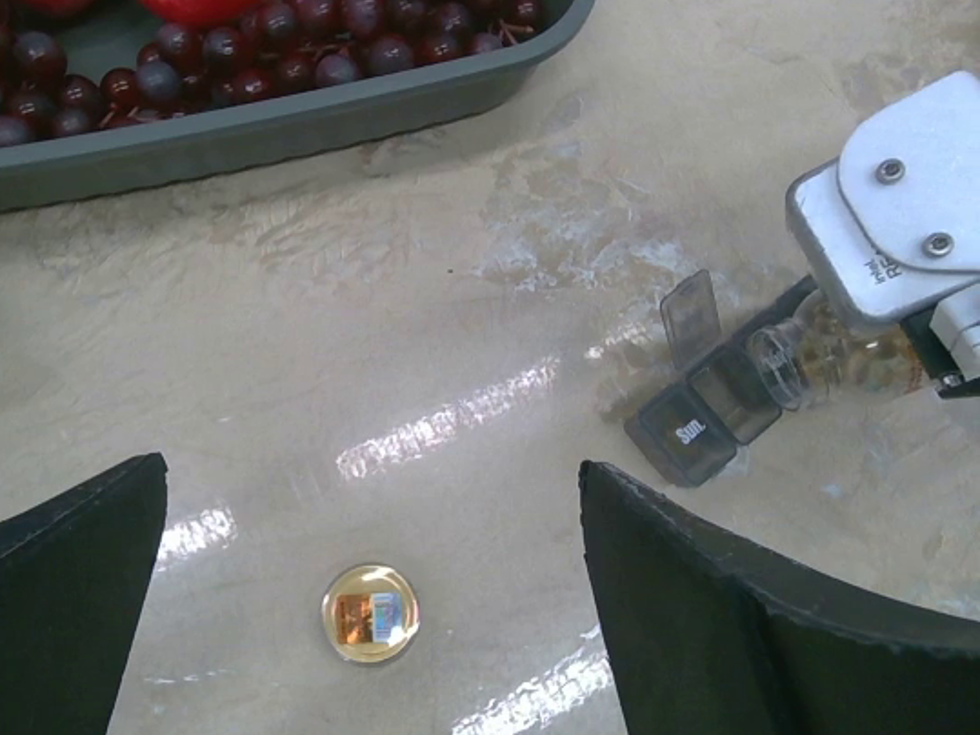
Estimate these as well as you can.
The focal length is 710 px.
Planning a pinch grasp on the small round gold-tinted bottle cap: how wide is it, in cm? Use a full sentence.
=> The small round gold-tinted bottle cap is approximately 3.6 cm in width.
